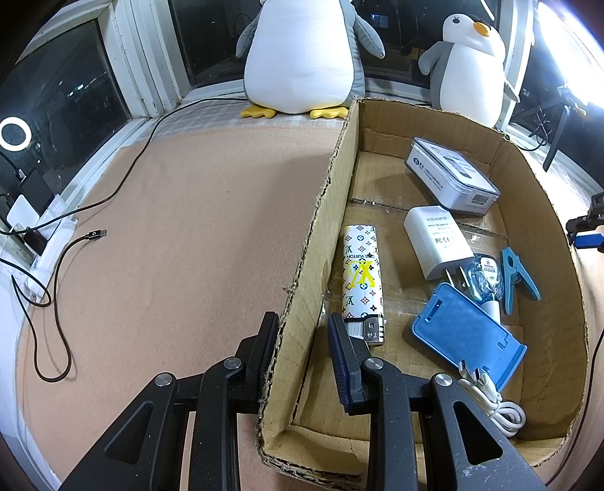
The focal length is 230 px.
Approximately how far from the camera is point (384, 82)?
1.052ft

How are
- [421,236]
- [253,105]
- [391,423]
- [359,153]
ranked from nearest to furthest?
[391,423]
[421,236]
[359,153]
[253,105]

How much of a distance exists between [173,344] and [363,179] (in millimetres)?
200

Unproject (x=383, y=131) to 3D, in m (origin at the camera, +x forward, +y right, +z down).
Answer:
(0.198, 0.079, -0.125)

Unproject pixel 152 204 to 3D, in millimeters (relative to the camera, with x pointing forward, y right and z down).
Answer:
(209, -165, -57)

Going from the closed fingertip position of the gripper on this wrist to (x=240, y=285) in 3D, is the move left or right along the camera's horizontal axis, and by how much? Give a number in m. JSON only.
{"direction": "left", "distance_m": 0.043}

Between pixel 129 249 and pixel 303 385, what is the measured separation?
199 mm

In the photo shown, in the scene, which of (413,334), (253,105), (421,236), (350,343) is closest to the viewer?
(350,343)

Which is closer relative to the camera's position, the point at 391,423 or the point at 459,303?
the point at 391,423

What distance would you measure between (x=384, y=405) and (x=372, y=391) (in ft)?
0.034

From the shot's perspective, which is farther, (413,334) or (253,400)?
(413,334)

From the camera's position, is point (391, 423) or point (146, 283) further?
point (146, 283)

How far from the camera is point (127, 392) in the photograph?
0.111m

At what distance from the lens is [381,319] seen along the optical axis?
0.119 metres

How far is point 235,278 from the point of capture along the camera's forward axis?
0.156 metres

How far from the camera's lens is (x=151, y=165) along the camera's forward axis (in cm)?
25.5

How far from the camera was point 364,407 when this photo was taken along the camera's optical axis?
6.6cm

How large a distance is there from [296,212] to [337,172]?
62 mm

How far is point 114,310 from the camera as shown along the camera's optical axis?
146 mm

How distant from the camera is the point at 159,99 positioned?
0.350 m

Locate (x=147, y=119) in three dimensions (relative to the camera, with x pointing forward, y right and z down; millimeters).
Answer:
(363, -353, -310)

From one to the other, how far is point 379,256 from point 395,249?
0.014m

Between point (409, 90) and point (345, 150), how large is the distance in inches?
13.04

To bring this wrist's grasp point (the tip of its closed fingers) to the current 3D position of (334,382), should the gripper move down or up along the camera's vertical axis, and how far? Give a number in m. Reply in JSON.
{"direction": "down", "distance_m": 0.034}

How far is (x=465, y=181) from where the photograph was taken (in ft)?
0.424

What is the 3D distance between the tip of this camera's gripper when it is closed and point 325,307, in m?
0.015

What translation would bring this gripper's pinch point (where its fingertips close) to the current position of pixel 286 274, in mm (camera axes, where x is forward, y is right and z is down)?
(25, -12, -23)
